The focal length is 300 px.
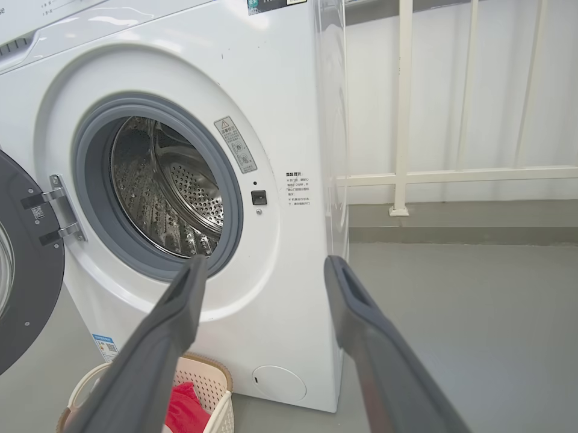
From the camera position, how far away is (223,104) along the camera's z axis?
36.9 cm

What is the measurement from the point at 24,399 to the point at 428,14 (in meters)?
1.541

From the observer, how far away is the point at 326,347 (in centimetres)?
47.6

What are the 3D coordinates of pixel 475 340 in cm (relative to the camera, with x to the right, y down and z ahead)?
(42.2, 28.3, 70.9)

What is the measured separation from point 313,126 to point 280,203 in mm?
107

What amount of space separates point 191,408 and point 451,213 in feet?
3.595

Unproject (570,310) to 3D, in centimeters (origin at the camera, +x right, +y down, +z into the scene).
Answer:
(68.2, 22.9, 76.2)

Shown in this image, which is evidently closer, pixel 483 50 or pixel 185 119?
pixel 185 119

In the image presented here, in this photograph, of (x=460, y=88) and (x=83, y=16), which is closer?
(x=83, y=16)

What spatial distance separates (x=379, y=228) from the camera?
115.4cm

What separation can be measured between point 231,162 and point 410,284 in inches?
28.98

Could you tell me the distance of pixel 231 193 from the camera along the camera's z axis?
0.421 metres

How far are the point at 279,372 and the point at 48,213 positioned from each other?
1.641 ft

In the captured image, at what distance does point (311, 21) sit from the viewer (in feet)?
0.994

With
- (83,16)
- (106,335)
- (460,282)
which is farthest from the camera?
(460,282)

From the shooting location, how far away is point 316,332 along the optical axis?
18.47 inches

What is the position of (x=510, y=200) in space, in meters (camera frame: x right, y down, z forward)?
(0.833, -0.060, 1.190)

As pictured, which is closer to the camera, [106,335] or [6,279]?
[6,279]

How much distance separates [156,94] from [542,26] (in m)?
1.039

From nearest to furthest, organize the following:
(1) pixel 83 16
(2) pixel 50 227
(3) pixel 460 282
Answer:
(1) pixel 83 16
(2) pixel 50 227
(3) pixel 460 282

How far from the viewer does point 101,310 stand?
0.595 meters

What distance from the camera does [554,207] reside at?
1.129 metres

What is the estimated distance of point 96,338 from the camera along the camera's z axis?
0.649 m
